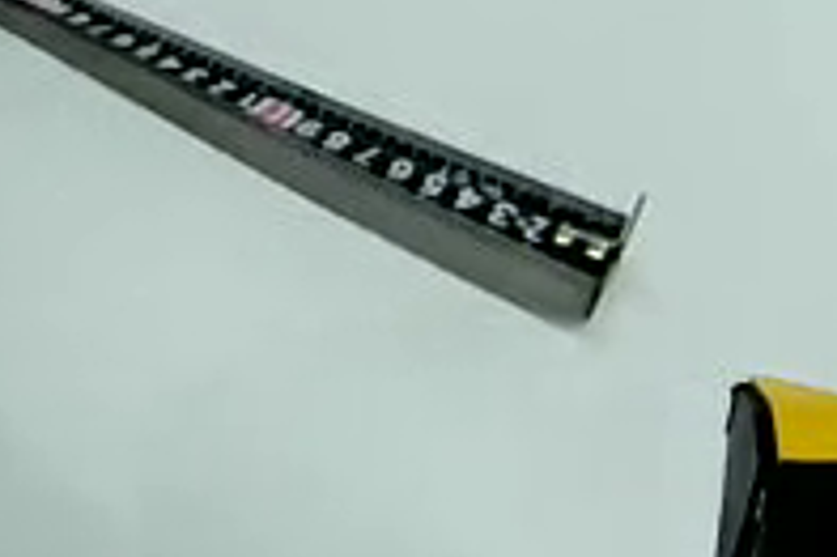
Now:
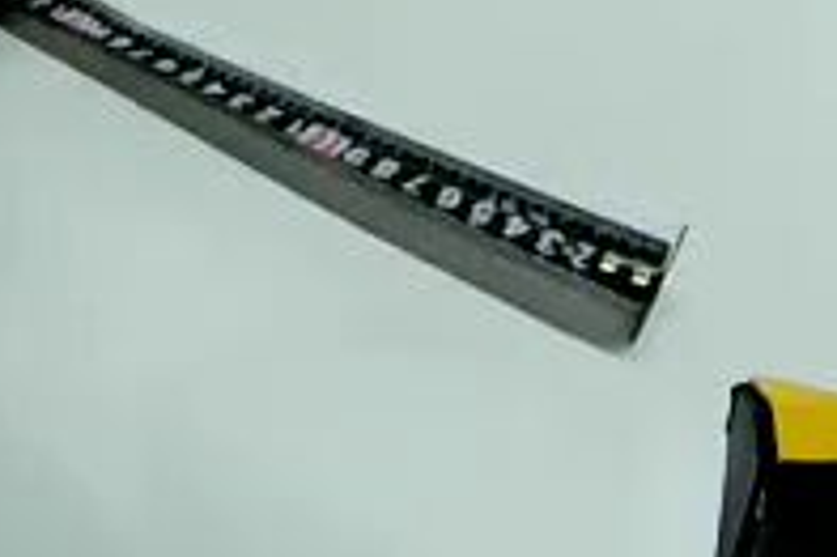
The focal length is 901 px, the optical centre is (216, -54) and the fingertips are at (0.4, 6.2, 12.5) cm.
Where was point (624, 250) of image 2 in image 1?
[579, 223]
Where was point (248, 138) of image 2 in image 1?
[204, 113]
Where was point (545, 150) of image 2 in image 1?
[505, 125]
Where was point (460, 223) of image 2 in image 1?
[413, 195]
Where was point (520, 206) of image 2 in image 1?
[473, 178]
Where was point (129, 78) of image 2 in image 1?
[88, 55]
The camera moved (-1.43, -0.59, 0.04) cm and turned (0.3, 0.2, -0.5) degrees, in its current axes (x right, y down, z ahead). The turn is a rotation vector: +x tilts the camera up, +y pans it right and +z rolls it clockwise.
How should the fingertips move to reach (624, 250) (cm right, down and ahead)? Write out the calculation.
In image 1: (579, 223)
Lens distortion: too large to triangulate
Depth by eye ~ 20.5 cm
Right of the camera ~ 10.5 cm
Down from the camera ~ 7.8 cm
Offset = (right, down, depth) - fingertips = (10.5, 7.8, 20.5) - (0.4, 6.2, 12.5) = (10.1, 1.6, 8.0) cm
If I closed now, would that point be between the fingertips? no
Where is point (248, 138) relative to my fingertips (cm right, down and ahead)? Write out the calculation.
In image 1: (204, 113)
Lens distortion: small
Corrected for the turn = (204, 113) rotated by (-0.3, -0.2, 0.5) degrees = (199, 118)
Shift in x = 199 - 248 = -49 px
Pixels from centre = 199 - 216 = -17 px
Depth = (focal length * move right - pixels from centre * move ahead) / shift = (901 * (-1.43) - (-17) * 0.04) / (-49) = (-1288.43 - (-0.68)) / (-49) = -1287.75 / (-49) = 26.3 cm
Right of the camera = (x - centre x) * depth / focal length = (248 - 216) * 26.3 / 901 = 0.9 cm
Down from the camera = (y - centre y) * depth / focal length = (138 - (-54)) * 26.3 / 901 = 5.6 cm
Offset = (right, down, depth) - fingertips = (0.9, 5.6, 26.3) - (0.4, 6.2, 12.5) = (0.5, -0.6, 13.8) cm
If I closed now, would that point be between the fingertips? no
